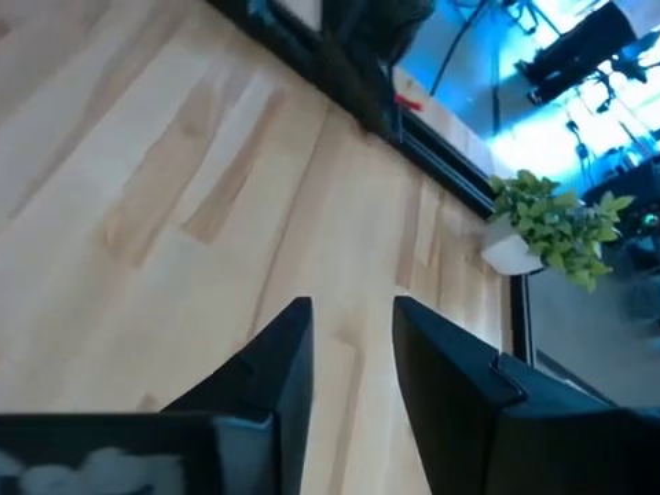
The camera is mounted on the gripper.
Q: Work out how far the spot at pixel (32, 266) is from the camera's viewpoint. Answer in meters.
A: 0.290 m
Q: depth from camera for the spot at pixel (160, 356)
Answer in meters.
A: 0.317 m
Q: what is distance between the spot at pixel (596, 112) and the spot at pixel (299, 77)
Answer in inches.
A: 192.1 in
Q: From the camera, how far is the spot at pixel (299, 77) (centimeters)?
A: 55.1 cm
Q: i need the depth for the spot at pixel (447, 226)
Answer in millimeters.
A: 611 mm
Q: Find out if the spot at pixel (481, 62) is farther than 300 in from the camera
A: no
